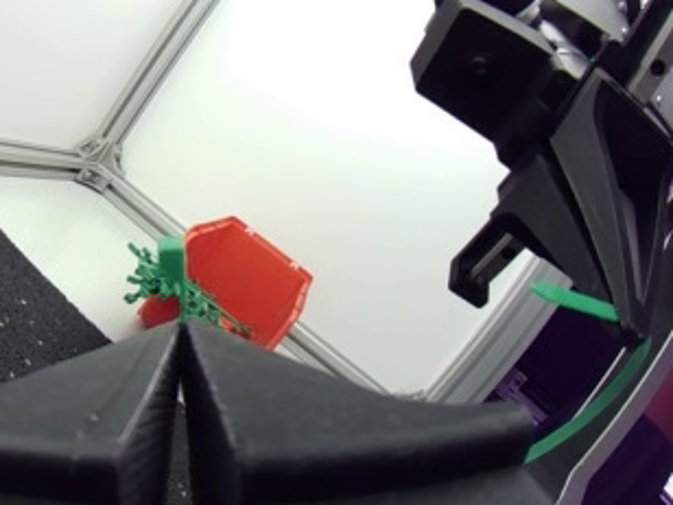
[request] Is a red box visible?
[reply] Yes.
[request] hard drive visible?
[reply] No.
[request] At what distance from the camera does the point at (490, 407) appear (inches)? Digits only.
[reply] 2.0
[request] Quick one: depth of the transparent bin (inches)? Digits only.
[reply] No transparent bin in this image.
